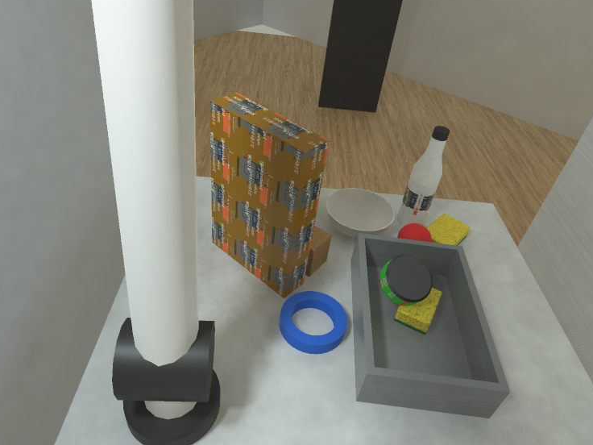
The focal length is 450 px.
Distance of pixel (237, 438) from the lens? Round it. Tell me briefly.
Seen from the camera, pixel (237, 438) lies at a depth of 60 centimetres.
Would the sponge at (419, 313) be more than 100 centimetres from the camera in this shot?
no
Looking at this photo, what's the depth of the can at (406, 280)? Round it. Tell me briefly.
The camera sees the can at (406, 280) at a depth of 76 centimetres.
